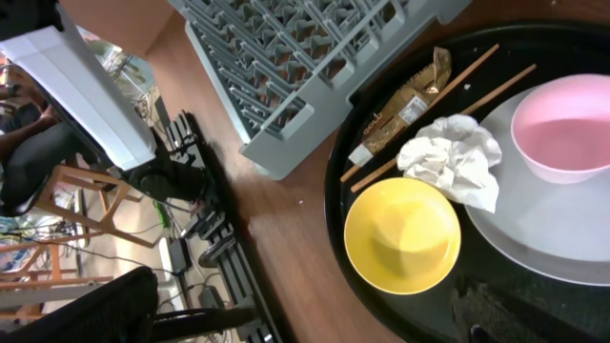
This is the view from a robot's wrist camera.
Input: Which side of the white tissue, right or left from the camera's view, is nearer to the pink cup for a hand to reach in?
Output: right
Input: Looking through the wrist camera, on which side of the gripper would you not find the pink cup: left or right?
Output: left
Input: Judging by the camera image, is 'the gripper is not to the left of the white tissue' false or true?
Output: false
